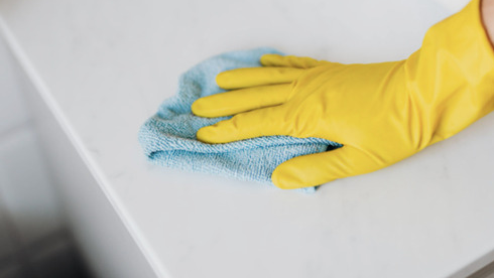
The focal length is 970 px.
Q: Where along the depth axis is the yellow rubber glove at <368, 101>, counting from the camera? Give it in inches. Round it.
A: Close to 31 inches.
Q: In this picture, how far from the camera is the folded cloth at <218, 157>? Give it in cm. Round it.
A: Maybe 78 centimetres.
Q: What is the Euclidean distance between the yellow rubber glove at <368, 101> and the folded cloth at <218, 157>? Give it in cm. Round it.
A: 13 centimetres
